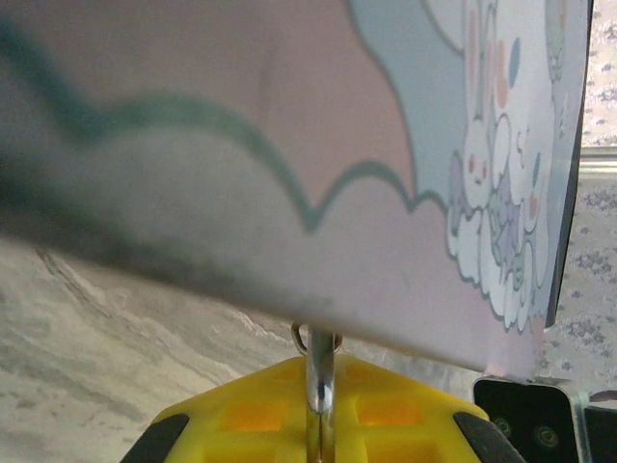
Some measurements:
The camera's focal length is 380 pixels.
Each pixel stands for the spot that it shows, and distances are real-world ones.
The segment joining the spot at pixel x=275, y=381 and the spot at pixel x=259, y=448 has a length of 0.017 meters.
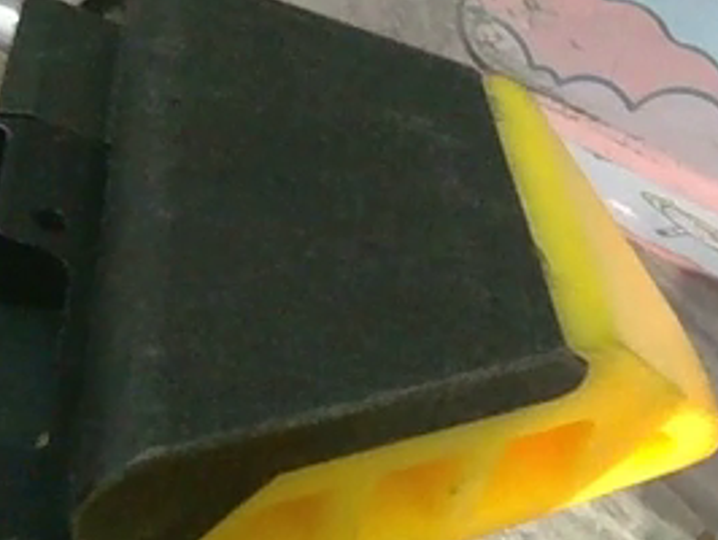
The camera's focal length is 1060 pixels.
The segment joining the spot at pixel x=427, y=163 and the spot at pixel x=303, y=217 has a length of 0.014 meters.
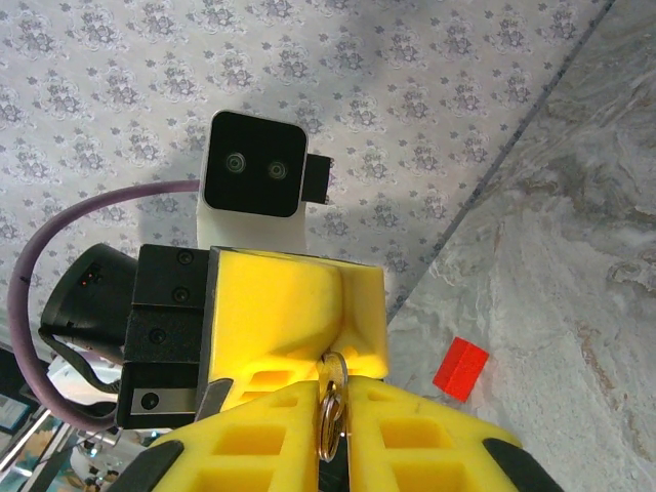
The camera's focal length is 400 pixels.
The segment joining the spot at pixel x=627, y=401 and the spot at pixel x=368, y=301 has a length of 0.298 meters.
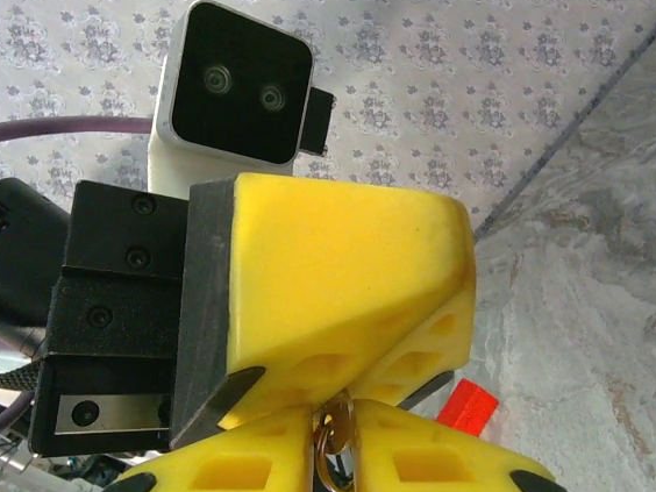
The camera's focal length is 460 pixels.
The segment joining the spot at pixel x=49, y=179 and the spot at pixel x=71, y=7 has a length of 0.218 meters.
